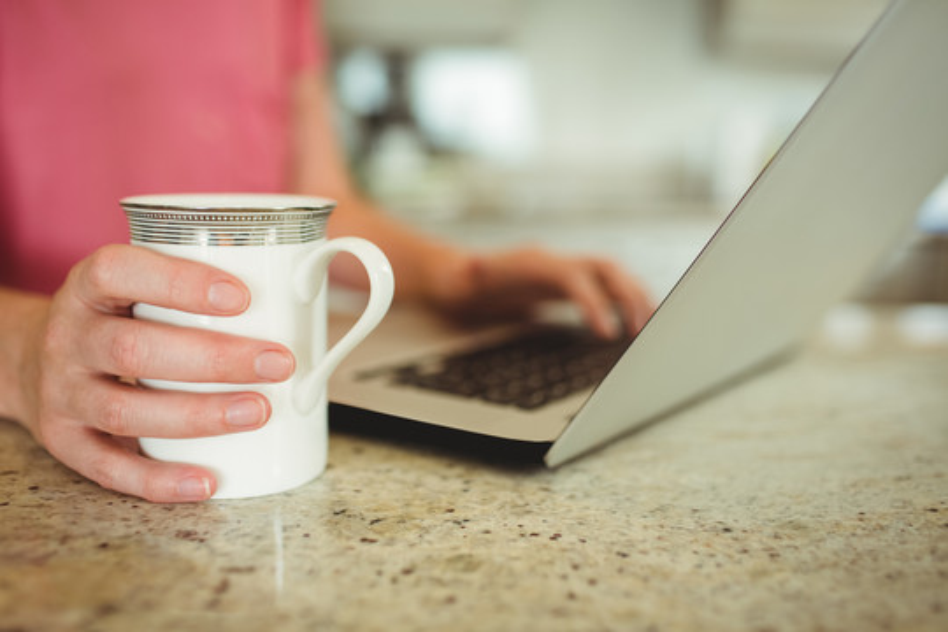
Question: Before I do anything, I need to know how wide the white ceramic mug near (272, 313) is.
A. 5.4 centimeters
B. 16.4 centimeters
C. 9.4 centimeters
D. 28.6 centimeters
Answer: C

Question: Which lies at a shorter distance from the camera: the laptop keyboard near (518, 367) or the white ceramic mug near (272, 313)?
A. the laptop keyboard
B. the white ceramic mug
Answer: B

